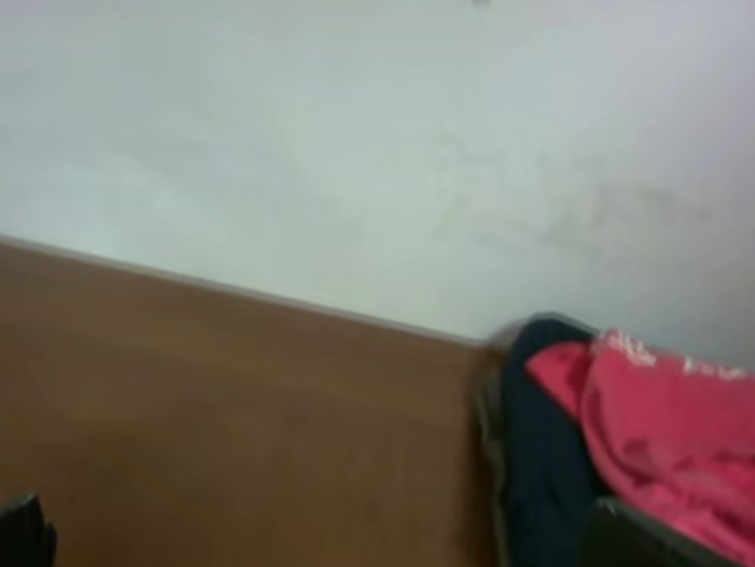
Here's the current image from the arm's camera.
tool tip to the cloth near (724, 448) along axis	23.8 cm
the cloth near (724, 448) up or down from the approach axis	Down
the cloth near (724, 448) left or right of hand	Right
